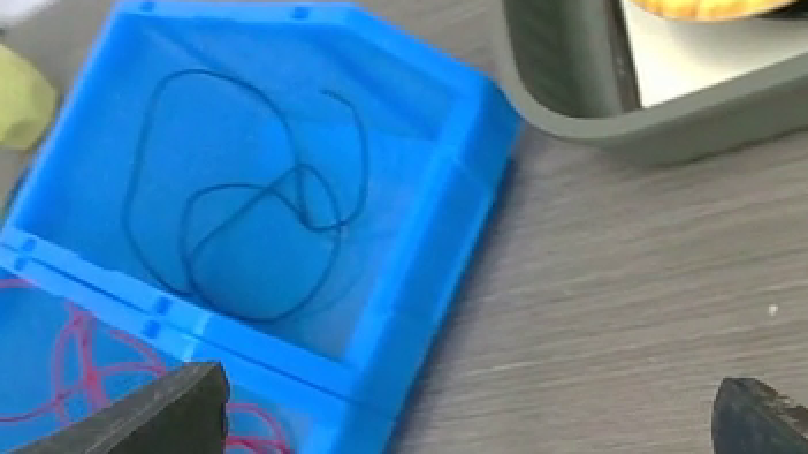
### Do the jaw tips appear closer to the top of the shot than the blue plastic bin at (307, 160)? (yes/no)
no

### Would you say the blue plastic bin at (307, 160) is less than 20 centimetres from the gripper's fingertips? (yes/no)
no

